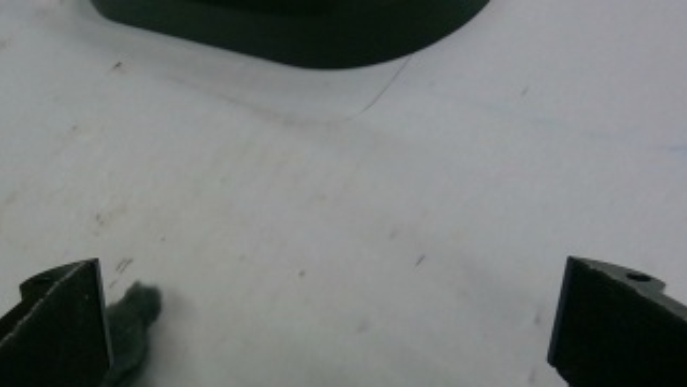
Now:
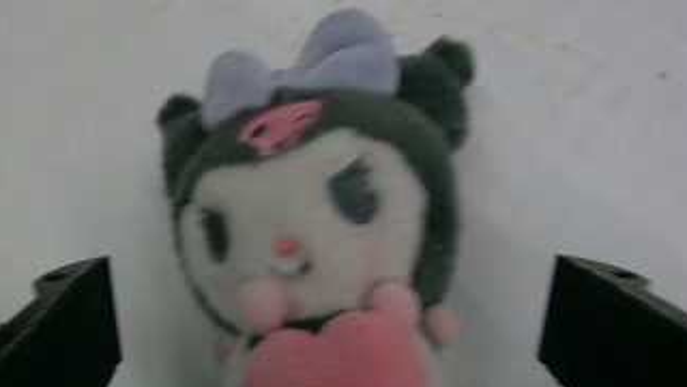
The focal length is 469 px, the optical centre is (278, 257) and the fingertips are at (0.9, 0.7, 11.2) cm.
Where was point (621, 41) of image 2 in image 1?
[277, 248]
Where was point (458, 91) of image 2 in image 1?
[142, 331]
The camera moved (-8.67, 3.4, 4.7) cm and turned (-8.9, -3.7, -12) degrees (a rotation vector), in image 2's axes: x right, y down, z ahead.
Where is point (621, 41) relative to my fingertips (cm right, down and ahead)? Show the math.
Match in image 1: (277, 248)
Lens distortion: small
Without the rotation = (277, 248) rotated by (8.9, 3.7, 12) degrees = (317, 178)
Disparity in x = 317 - 621 = -304 px
Pixels from centre = 317 - 278 = 39 px
Depth = (focal length × move right - pixels from centre × move ahead) / disparity = (469 × (-8.67) - 39 × 4.7) / (-304) = (-4066.23 - 183.3) / (-304) = -4249.53 / (-304) = 14.0 cm
Right of the camera ≈ 10.4 cm
Down from the camera ≈ -6.5 cm
Offset = (right, down, depth) - fingertips = (10.4, -6.5, 14.0) - (0.9, 0.7, 11.2) = (9.5, -7.2, 2.8) cm
Between the fingers? no
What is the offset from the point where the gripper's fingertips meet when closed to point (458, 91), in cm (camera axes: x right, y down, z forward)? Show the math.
Match in image 1: (142, 331)
Lens distortion: small
Without the rotation = (142, 331) rotated by (8.9, 3.7, 12) degrees = (171, 231)
Disparity in x = 171 - 458 = -287 px
Pixels from centre = 171 - 278 = -107 px
Depth = (focal length × move right - pixels from centre × move ahead) / disparity = (469 × (-8.67) - (-107) × 4.7) / (-287) = (-4066.23 - (-502.9)) / (-287) = -3563.33 / (-287) = 12.4 cm
Right of the camera = (x - centre x) × depth / focal length = (458 - 278) × 12.4 / 469 = 4.8 cm
Down from the camera = (y - centre y) × depth / focal length = (91 - 257) × 12.4 / 469 = -4.4 cm
Offset = (right, down, depth) - fingertips = (4.8, -4.4, 12.4) - (0.9, 0.7, 11.2) = (3.9, -5.1, 1.2) cm
Between the fingers? no
